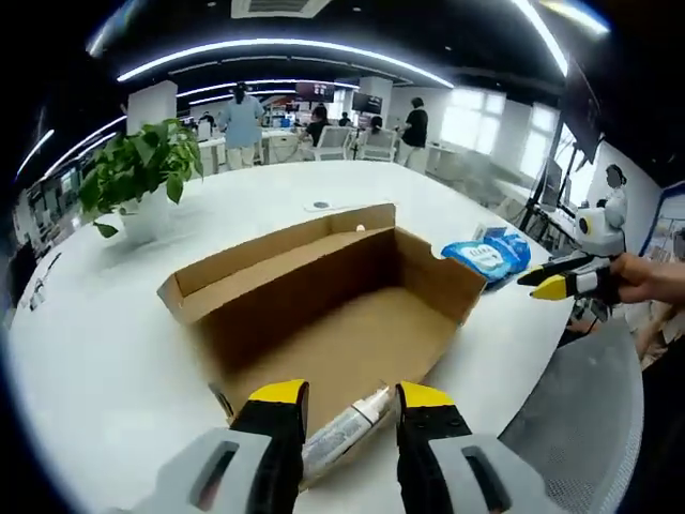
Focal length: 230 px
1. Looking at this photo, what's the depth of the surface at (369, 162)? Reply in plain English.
The depth of the surface at (369, 162) is 43.8 in.
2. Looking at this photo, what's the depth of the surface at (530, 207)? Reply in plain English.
The depth of the surface at (530, 207) is 30.1 in.
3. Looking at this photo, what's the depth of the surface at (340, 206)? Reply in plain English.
The depth of the surface at (340, 206) is 22.9 in.
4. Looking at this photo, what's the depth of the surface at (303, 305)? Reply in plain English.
The depth of the surface at (303, 305) is 10.2 in.
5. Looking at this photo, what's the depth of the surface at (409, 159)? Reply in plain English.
The depth of the surface at (409, 159) is 126.4 in.
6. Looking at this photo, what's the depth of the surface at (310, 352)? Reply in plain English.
The depth of the surface at (310, 352) is 9.7 in.
